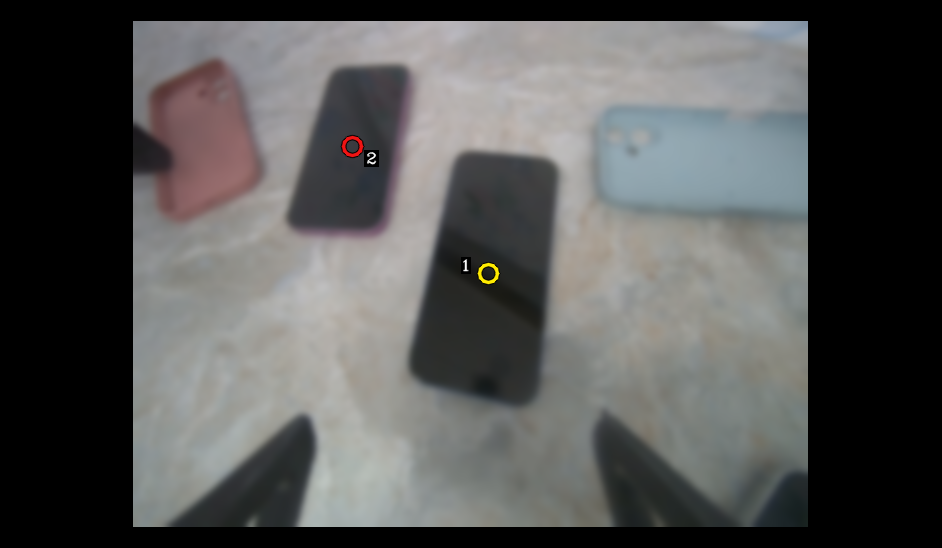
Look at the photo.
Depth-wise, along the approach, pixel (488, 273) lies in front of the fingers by 0.093 m.
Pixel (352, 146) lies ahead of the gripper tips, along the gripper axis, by 0.177 m.
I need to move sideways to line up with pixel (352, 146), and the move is 0.074 m to the left.
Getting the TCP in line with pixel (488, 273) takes 0.022 m to the right and 0.004 m up.
